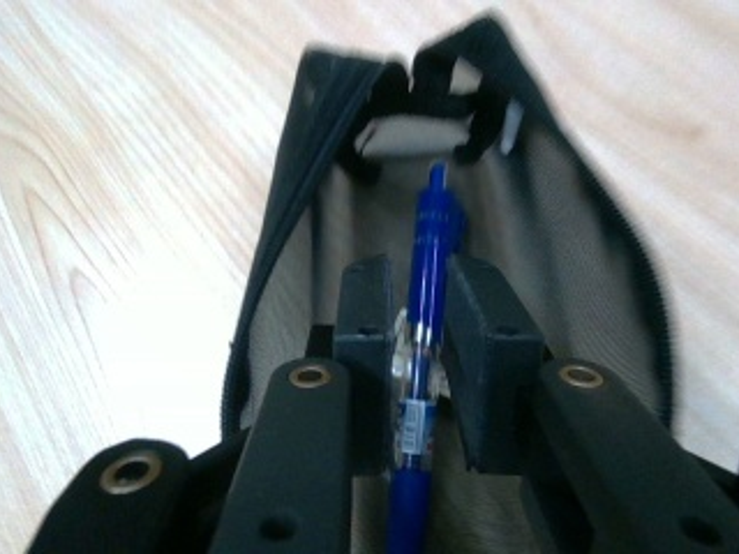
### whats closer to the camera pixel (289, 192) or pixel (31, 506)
pixel (289, 192)

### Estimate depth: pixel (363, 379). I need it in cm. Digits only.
7.7

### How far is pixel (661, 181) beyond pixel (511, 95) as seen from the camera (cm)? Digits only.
5.0

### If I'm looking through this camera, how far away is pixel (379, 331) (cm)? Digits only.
7.7

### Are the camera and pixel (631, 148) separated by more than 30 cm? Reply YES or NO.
NO

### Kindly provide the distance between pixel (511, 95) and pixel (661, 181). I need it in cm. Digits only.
8.7

